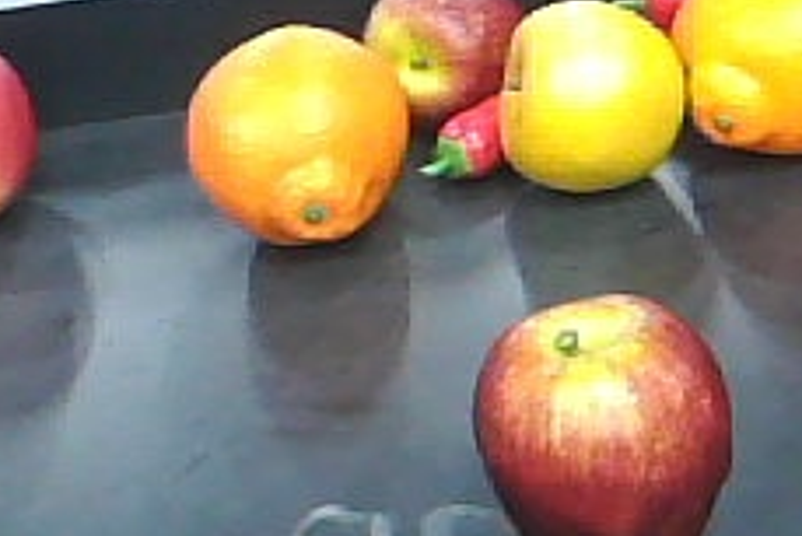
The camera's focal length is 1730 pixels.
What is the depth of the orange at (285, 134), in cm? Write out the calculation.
Actual span ≈ 9.4 cm
Edge pixels: (187, 134), (408, 134)
Apparent span = 408 - 187 = 221 px
Distance from the camera = focal length * actual span / apparent span = 1730 * 9.4 / 221 = 73.6 cm
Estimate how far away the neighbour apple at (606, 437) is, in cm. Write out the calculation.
Actual span ≈ 7.2 cm
Edge pixels: (478, 437), (730, 437)
Apparent span = 730 - 478 = 252 px
Distance from the camera = focal length * actual span / apparent span = 1730 * 7.2 / 252 = 49.4 cm
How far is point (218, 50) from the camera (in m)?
0.906
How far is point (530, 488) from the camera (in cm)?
49.7
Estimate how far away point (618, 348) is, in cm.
49.8
